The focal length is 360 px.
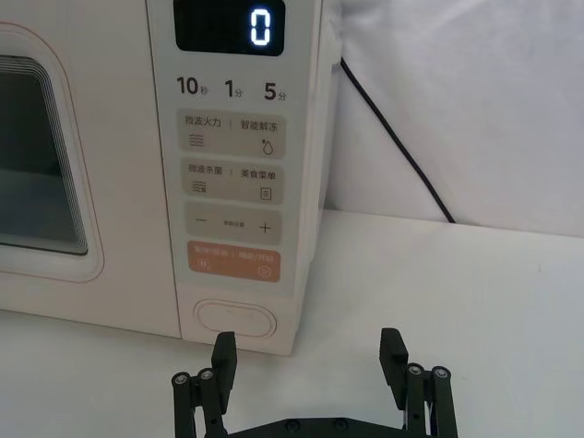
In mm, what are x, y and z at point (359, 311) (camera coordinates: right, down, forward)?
(60, 82, 321)

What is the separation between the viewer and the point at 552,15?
0.364 meters

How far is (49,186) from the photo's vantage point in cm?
22.2

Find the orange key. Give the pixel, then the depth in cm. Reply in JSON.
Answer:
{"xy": [234, 262], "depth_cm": 22.0}

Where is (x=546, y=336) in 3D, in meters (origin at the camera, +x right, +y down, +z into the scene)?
(0.214, 0.099, 0.303)

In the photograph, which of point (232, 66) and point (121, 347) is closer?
point (232, 66)

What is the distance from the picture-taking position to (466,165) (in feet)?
1.467

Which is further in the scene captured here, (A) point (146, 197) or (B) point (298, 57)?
(A) point (146, 197)

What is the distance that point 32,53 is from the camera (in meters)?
0.184

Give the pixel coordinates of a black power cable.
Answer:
[403,153]

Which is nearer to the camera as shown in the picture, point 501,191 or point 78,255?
point 78,255

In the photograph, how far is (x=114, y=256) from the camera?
234 mm

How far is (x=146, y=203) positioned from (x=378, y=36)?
12.85 inches

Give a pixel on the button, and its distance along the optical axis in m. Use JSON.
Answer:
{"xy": [234, 319], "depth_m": 0.241}

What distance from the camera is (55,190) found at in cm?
22.3

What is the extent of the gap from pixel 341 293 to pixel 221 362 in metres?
0.200

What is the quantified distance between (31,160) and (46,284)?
94mm

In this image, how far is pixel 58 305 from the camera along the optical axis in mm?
266

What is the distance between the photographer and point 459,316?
0.320 meters

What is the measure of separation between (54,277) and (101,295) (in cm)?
3.6
